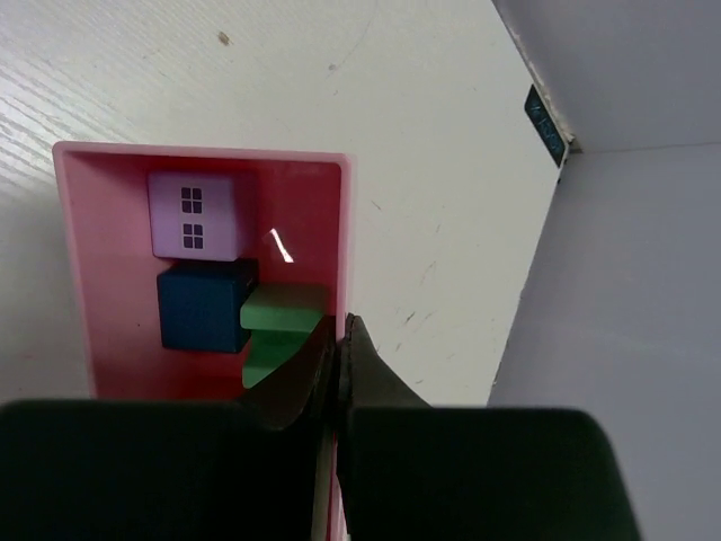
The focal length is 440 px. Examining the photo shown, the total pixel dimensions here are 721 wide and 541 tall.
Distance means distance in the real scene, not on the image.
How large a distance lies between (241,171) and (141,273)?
4.8cm

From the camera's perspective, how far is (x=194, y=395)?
171mm

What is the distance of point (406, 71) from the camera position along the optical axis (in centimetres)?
32.8

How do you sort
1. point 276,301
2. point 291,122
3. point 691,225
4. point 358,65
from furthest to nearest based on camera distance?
point 691,225, point 358,65, point 291,122, point 276,301

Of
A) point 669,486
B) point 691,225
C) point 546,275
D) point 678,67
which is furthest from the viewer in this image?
point 546,275

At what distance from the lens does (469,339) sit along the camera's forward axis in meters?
0.428

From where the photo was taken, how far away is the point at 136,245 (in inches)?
5.49

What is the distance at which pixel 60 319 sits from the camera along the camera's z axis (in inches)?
7.69

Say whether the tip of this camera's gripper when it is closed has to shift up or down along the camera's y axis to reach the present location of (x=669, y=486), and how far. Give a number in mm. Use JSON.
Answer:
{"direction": "down", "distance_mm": 170}

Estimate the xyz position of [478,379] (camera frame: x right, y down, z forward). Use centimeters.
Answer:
(11.9, 10.4, 44.7)

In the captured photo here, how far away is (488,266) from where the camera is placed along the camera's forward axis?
0.437 meters

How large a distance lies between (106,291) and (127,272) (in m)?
0.010

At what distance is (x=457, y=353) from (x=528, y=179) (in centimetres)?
20.7

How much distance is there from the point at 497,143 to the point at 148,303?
37.1 cm

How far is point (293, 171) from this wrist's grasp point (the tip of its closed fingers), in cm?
6.1

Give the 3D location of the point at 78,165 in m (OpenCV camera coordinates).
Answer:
(-0.073, -0.029, 0.113)

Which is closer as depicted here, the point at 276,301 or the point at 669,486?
the point at 276,301

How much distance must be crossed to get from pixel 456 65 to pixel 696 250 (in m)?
0.318

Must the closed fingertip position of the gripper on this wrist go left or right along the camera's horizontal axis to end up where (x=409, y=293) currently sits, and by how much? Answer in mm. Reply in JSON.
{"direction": "right", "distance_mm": 46}

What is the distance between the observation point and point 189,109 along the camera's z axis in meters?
0.224

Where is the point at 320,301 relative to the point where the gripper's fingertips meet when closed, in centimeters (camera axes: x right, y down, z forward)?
(-0.9, -0.8, 1.5)

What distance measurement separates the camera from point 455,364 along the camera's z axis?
1.363 ft

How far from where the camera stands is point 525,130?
1.508ft

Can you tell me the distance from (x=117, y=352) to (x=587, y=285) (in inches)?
19.86

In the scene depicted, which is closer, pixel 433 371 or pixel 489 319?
pixel 433 371

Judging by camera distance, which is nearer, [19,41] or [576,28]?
[19,41]

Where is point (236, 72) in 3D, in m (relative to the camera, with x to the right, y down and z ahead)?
(-0.068, -0.112, 0.239)
